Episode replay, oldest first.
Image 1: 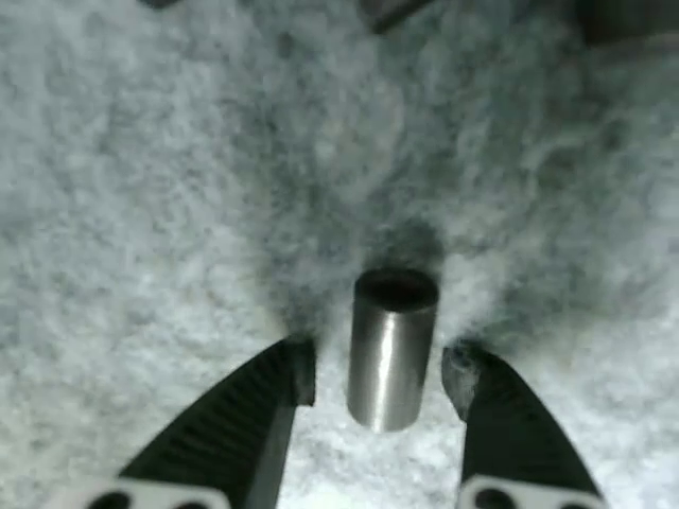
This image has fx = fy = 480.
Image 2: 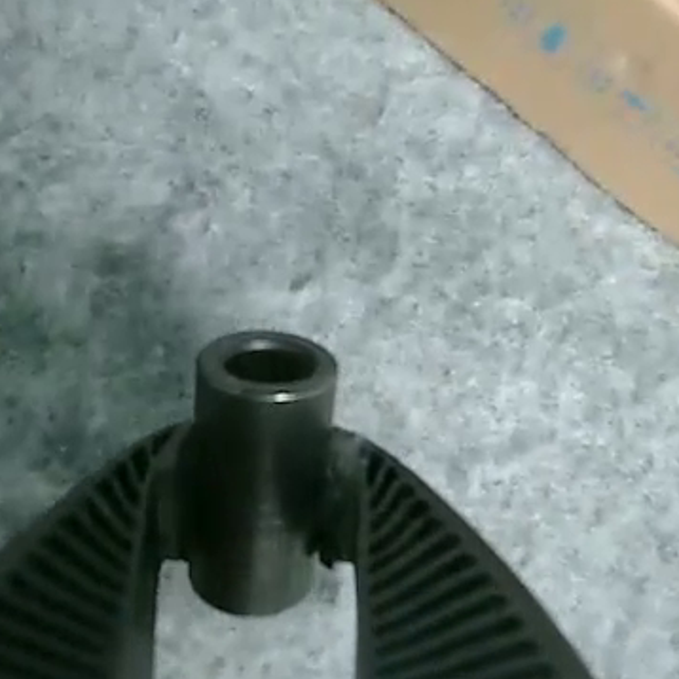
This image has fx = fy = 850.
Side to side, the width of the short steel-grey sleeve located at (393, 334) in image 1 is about 1.9 cm.
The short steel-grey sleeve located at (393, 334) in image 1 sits 10.7 cm from the camera.
